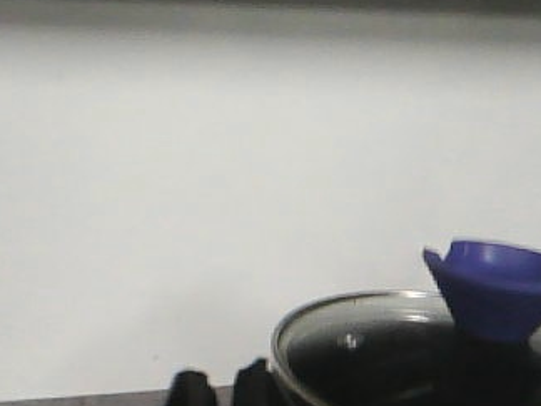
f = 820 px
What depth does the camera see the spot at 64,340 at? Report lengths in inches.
22.0 inches.

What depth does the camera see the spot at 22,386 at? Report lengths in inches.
22.0 inches.

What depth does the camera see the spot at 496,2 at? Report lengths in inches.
22.7 inches.

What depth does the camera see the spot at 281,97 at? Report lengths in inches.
21.7 inches.

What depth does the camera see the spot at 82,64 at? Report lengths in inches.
19.9 inches.

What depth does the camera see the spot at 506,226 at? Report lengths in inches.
24.7 inches.

